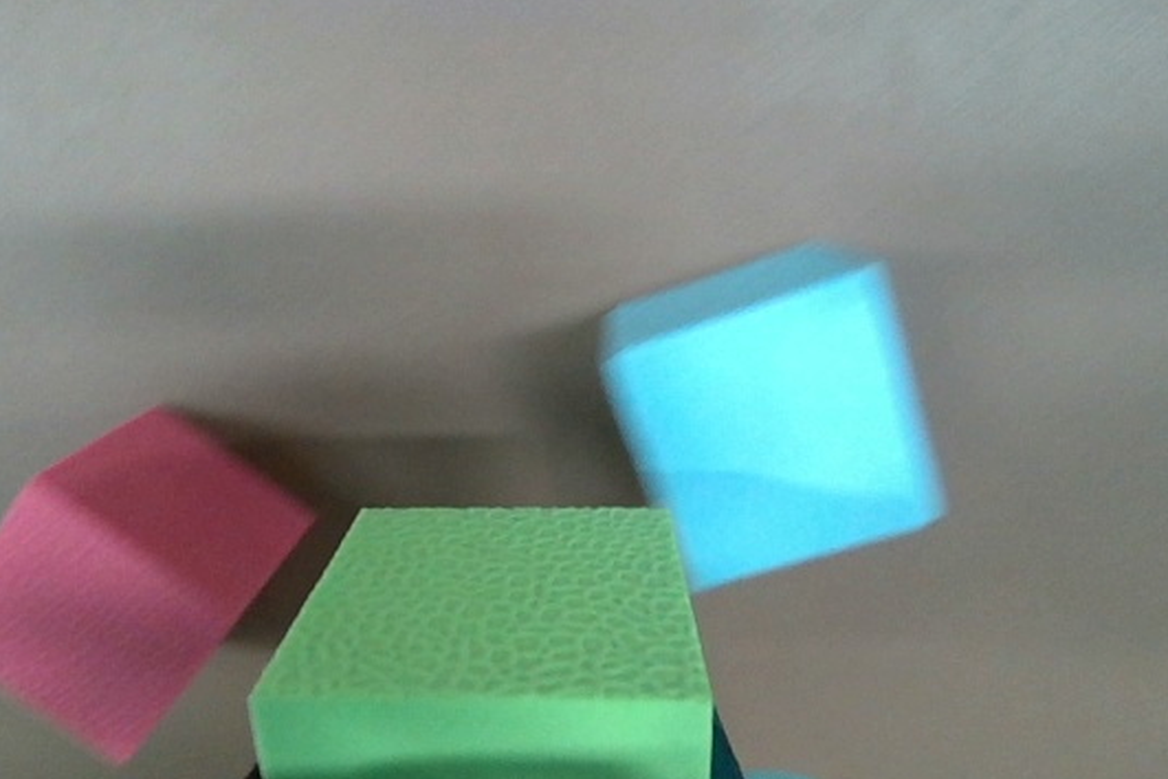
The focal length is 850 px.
From the light-blue cube at pixel (759, 379), the spot where the light pink block at pixel (128, 557) is lies, in the camera's frame, 5.9 inches left, 1.7 inches down and 1.0 inches forward.
Since the lime green block at pixel (480, 709) won't move, the light-blue cube at pixel (759, 379) must go to the left in the image to meet it.
Considering only the image's vertical axis, the way the lime green block at pixel (480, 709) lies from the light-blue cube at pixel (759, 379) is down.
the light pink block at pixel (128, 557) is the destination; in depth from the camera, the lime green block at pixel (480, 709) goes farther
